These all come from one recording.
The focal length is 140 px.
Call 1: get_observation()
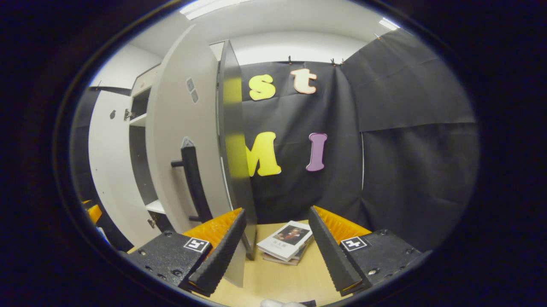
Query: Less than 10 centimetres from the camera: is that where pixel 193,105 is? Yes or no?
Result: no
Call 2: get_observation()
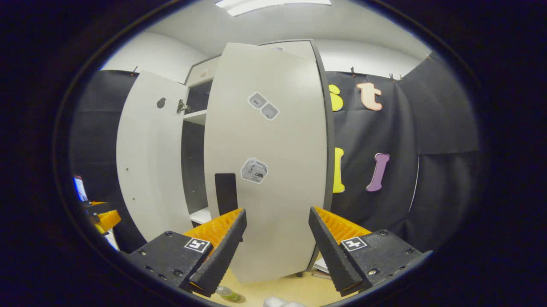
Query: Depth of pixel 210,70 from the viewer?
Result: 37.3 centimetres
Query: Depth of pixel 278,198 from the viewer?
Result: 27.1 centimetres
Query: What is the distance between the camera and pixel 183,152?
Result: 44.0 centimetres
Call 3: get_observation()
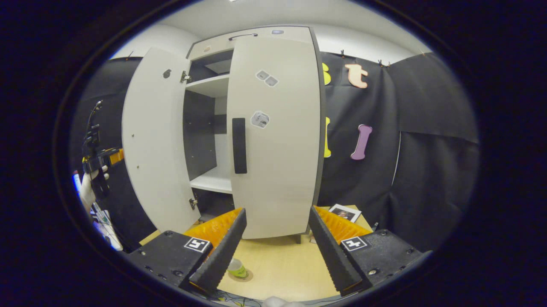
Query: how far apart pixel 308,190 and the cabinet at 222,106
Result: 62.9 centimetres
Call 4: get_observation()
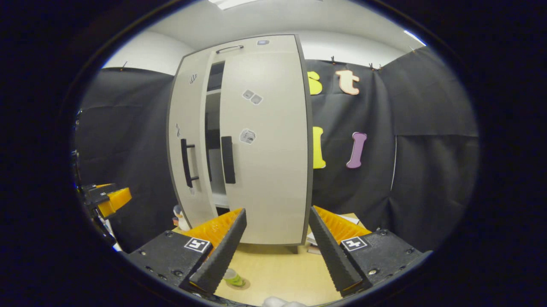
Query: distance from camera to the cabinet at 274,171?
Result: 36.4 centimetres
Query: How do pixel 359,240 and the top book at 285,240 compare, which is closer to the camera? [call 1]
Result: pixel 359,240
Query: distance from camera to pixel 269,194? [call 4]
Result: 37.5 centimetres
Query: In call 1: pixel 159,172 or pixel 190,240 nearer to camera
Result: pixel 190,240
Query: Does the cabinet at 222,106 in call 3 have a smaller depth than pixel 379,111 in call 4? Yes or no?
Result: yes
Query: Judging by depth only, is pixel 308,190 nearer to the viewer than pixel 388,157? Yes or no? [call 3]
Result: yes
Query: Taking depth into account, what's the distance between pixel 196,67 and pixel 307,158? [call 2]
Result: 61.1 centimetres
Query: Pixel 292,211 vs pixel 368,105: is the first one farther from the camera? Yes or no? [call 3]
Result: no
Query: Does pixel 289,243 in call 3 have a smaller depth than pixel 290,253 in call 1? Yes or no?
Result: no
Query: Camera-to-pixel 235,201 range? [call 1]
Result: 37.3 centimetres
